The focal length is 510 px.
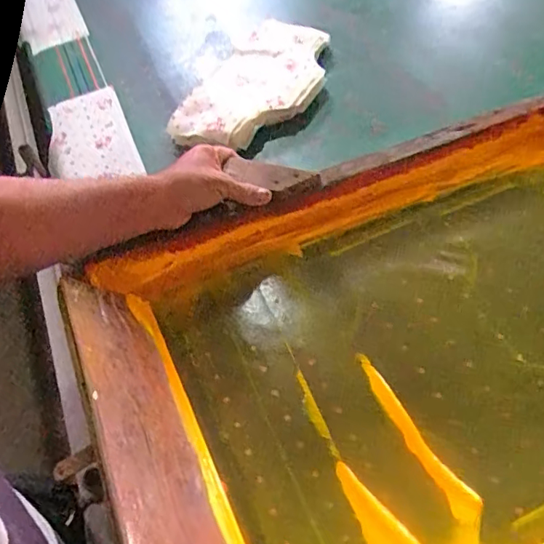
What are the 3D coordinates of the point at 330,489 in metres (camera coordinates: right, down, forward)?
(0.052, 0.195, 0.462)

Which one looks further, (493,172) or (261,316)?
(493,172)

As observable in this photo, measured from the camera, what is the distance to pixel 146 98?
0.954 m

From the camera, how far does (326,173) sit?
62.9 centimetres

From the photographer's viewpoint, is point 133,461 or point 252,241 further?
point 252,241

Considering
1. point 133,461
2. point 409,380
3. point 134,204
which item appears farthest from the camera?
point 134,204

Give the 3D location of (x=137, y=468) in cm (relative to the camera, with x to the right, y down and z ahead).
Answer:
(-10.9, 15.9, 41.7)

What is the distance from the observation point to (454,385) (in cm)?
52.3

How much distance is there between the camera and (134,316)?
22.07 inches

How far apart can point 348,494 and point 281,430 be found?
86 mm

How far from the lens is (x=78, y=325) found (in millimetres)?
487

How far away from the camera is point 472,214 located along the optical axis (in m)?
0.670

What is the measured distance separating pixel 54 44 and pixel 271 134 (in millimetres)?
594

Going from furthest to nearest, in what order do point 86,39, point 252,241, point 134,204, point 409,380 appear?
point 86,39, point 252,241, point 134,204, point 409,380

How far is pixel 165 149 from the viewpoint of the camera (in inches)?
32.95

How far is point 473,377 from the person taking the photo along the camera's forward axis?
52.5 centimetres

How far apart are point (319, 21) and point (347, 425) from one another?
3.297 ft

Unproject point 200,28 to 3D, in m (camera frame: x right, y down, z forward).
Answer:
(-0.150, -0.512, 1.080)

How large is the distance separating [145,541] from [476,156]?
615mm

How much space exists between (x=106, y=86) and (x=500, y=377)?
0.851 m

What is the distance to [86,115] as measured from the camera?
924mm

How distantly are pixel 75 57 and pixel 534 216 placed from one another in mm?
923

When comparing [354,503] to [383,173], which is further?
[383,173]
